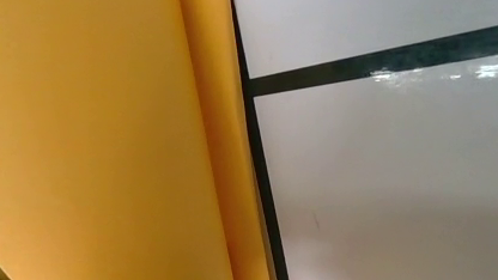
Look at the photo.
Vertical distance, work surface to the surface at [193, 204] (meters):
0.018
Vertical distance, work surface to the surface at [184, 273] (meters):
0.022
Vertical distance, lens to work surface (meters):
0.074
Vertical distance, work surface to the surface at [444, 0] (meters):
0.000
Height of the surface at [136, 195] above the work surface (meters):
0.027
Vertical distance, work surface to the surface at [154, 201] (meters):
0.024
